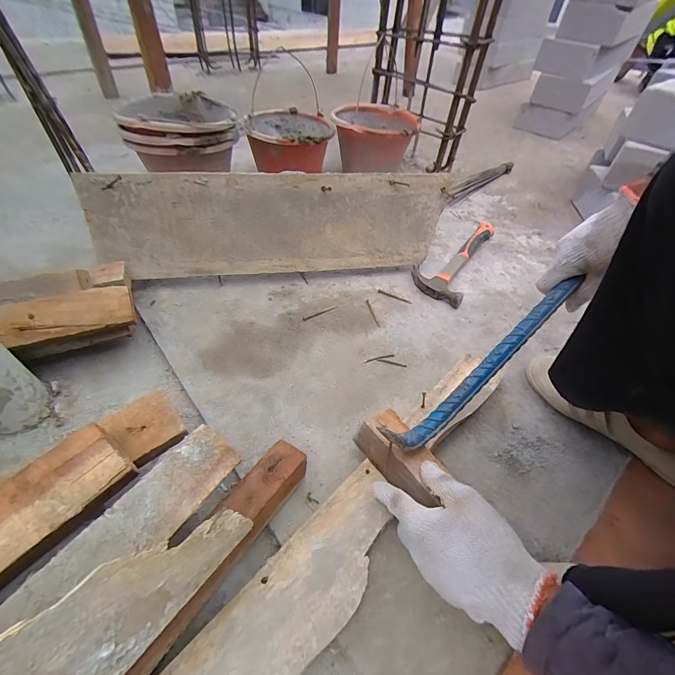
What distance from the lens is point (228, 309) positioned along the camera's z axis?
0.619m

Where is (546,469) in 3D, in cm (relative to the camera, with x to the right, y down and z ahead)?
(27.9, 17.7, 45.1)

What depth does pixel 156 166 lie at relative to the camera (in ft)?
2.511

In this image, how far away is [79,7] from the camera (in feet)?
4.259

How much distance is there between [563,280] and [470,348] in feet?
0.625

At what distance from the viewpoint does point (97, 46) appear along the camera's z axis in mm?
1356

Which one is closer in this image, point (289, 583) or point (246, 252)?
point (289, 583)

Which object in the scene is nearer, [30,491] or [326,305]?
[30,491]

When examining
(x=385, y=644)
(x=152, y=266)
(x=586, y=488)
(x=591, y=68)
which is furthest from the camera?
(x=591, y=68)

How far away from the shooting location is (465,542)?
28.1 cm

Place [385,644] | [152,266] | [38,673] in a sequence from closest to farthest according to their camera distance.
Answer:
1. [38,673]
2. [385,644]
3. [152,266]

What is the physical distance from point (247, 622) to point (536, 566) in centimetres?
25.5

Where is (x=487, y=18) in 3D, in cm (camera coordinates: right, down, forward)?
(34.0, -72.5, 76.6)

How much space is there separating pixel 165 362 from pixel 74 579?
325 millimetres

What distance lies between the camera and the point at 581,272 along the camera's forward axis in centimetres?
42.2

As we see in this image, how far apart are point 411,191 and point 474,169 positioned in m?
0.645

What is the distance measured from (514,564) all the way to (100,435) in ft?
1.197

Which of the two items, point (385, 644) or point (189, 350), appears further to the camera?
point (189, 350)

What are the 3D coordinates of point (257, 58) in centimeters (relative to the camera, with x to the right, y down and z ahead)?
(-46.5, -162.4, 196.2)

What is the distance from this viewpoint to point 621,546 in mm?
385

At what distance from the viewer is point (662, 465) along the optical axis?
42.6 cm

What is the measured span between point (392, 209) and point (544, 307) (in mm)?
349

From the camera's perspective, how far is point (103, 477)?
0.292 m
